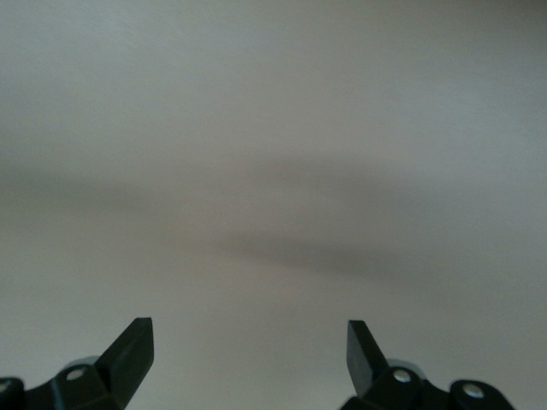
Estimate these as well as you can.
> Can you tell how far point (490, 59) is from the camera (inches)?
13.5
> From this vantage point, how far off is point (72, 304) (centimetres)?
40.8
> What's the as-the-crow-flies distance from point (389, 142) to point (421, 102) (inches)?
2.1
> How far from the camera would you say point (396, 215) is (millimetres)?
393
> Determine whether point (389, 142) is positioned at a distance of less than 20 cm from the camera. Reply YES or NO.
NO.
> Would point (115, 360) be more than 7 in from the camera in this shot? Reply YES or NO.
NO.
